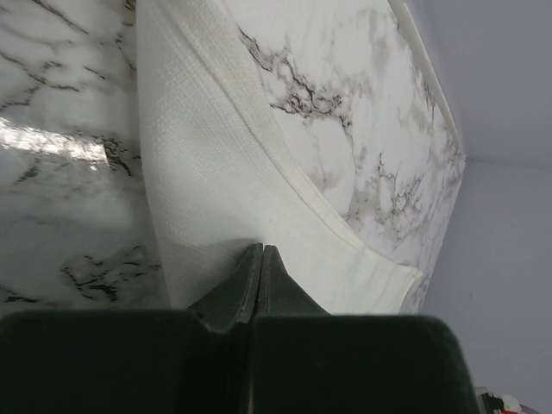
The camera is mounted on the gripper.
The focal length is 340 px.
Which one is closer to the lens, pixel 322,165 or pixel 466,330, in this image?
pixel 322,165

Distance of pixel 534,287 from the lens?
It's 59.7 cm away.

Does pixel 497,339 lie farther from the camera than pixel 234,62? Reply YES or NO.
YES

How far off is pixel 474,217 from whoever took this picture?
65.4 cm or so.

